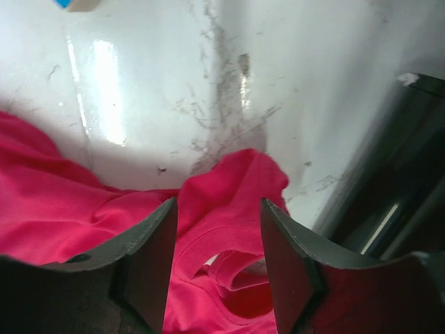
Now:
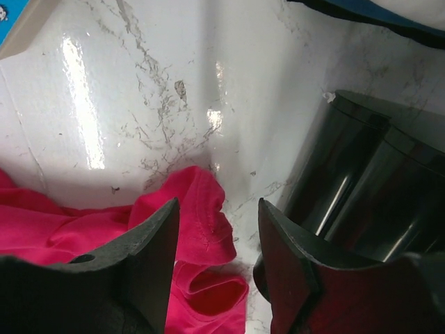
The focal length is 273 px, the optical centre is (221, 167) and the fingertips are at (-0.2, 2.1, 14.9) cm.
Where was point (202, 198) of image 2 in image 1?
[266, 178]
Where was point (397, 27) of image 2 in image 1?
out of view
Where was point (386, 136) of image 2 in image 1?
out of view
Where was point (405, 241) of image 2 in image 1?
out of view
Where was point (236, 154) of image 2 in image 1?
[292, 140]
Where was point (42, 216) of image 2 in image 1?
[89, 189]
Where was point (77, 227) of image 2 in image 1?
[123, 205]
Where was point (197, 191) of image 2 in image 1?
[259, 171]
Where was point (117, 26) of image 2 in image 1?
out of view
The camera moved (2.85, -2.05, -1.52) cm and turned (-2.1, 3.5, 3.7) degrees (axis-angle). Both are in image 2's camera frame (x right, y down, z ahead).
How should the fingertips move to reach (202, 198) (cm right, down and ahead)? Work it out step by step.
Match in image 1: (266, 178)
Lens distortion: small
Corrected for the turn = (266, 178) rotated by (2.1, -3.5, -3.7) degrees = (249, 166)
Shift in x = 249 - 202 = 47 px
Pixels from centre = 249 - 221 = 28 px
Depth = (focal length × move right - pixels from centre × move ahead) / shift = (273 × 2.85 - 28 × (-1.52)) / 47 = (778.05 - (-42.56)) / 47 = 820.61 / 47 = 17.5 cm
Right of the camera = (x - centre x) × depth / focal length = (202 - 221) × 17.5 / 273 = -1.2 cm
Down from the camera = (y - centre y) × depth / focal length = (198 - 167) × 17.5 / 273 = 2.0 cm
From the fingertips = (right, down, depth) - fingertips = (-1.2, 2.0, 17.5) - (-0.2, 2.1, 14.9) = (-1.0, -0.1, 2.6) cm
Between the fingers? no
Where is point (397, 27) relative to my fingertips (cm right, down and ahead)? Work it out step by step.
Match in image 1: out of view, so can't triangulate
Depth ≈ 17.9 cm
Right of the camera ≈ 11.7 cm
Down from the camera ≈ -9.3 cm
From the fingertips = (right, down, depth) - fingertips = (11.7, -9.3, 17.9) - (-0.2, 2.1, 14.9) = (11.9, -11.4, 3.0) cm
Between the fingers? no
